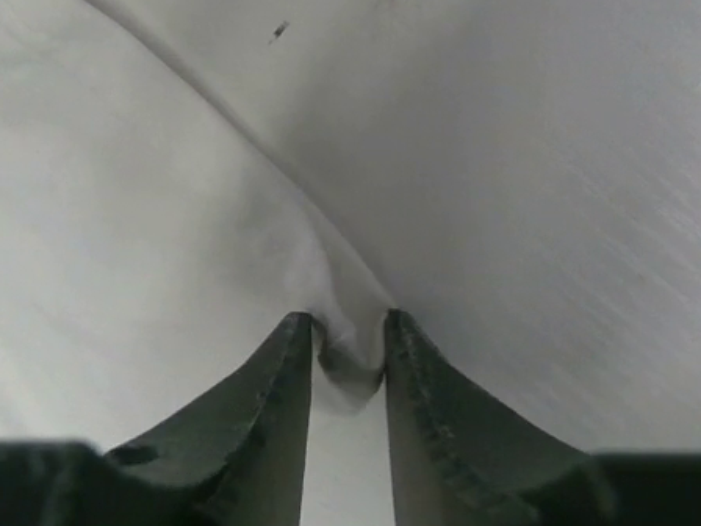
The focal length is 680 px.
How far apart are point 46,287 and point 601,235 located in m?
0.14

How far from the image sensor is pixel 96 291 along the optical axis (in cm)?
17.7

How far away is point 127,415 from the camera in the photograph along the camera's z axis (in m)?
0.20

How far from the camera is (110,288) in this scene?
17.5cm

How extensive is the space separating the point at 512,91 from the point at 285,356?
2.43 inches

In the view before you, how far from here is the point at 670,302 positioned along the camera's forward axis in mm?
130

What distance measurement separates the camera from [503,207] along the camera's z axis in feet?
0.43

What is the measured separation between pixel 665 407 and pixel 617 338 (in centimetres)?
1.9

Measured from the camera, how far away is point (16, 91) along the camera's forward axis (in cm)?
15.5

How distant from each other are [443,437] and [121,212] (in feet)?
0.36

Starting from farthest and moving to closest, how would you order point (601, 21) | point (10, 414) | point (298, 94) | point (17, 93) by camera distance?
point (10, 414)
point (17, 93)
point (298, 94)
point (601, 21)

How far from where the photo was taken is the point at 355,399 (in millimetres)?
167

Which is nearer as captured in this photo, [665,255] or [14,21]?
[665,255]

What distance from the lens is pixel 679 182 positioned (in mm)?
119

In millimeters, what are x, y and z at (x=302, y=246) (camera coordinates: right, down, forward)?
(-11, -4, 151)

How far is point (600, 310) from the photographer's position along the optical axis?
0.14 meters

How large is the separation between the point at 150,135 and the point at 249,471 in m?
0.10

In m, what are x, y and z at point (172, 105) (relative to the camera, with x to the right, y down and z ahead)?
(-0.038, -0.034, 0.144)

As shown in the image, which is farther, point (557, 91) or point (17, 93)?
point (17, 93)

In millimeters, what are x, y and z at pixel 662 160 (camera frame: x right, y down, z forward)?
(55, -18, 118)

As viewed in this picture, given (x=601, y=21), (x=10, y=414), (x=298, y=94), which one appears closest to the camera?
(x=601, y=21)

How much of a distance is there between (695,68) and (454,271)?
0.191 feet

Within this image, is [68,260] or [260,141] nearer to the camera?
[260,141]
